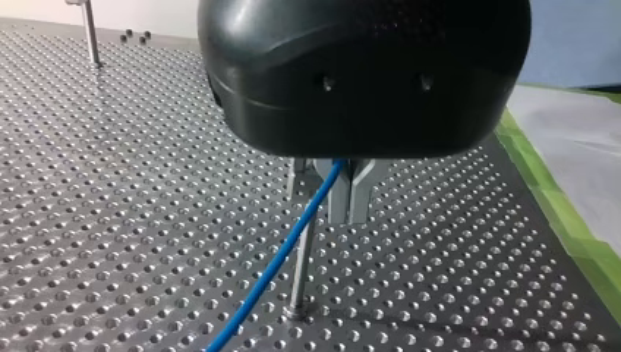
Q: How much distance separates the camera from the spot at pixel (x=208, y=112) in mm? No need to be exact.
A: approximately 550mm
Q: Is distance camera to the spot at pixel (x=211, y=225) smaller than 800mm? Yes or no?
A: yes
Q: What's the distance from my viewpoint to the spot at pixel (x=150, y=24) in mm? No need to be exact.
A: approximately 766mm
Q: From where this photo was taken, how far away is the spot at pixel (x=116, y=219) in mm? No need to be exact.
A: approximately 373mm
Q: the spot at pixel (x=306, y=297) further than 100mm from cam
Yes or no?
A: yes
Q: How far away does the spot at pixel (x=163, y=81) sit from the point where this was shot in mm? No need to be exact.
A: approximately 605mm
